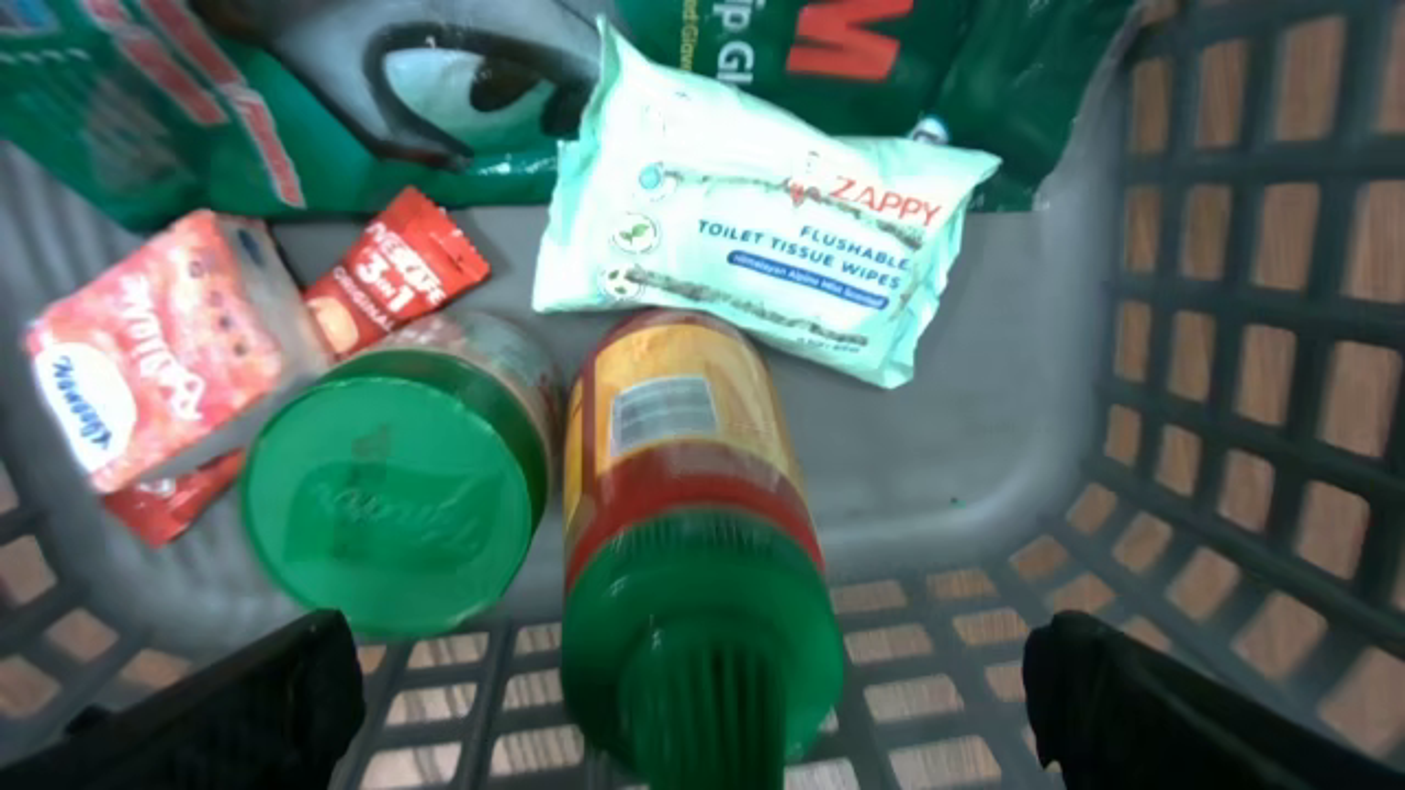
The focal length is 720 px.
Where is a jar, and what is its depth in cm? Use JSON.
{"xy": [402, 461], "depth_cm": 15.8}
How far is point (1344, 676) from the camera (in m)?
0.163
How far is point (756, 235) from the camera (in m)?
0.193
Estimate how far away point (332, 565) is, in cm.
16.3
